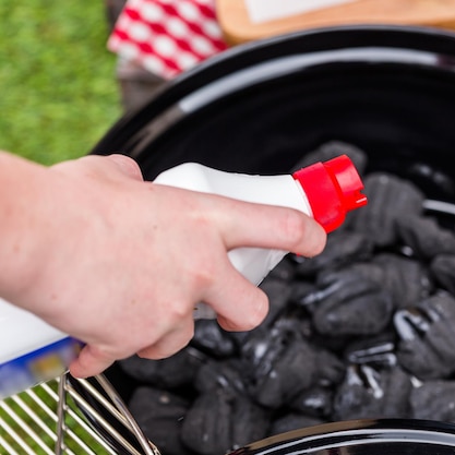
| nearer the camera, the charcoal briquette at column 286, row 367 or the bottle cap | The bottle cap |
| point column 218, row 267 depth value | 20.4 in |
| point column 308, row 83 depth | 33.6 in |
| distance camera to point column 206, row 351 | 33.6 in |
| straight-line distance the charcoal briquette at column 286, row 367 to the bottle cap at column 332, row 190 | 9.2 in |
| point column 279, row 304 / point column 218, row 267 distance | 12.8 in |
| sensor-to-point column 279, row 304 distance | 33.2 in |
